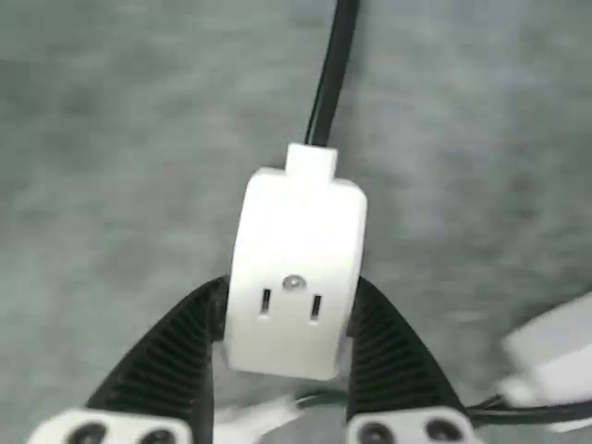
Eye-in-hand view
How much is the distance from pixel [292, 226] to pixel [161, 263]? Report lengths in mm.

46 mm

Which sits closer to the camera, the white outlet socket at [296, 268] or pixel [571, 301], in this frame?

the white outlet socket at [296, 268]

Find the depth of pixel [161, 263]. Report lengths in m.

0.124 m

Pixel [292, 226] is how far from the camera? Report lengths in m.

0.103 m

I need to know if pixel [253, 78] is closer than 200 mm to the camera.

yes

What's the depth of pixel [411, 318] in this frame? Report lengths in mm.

135 mm

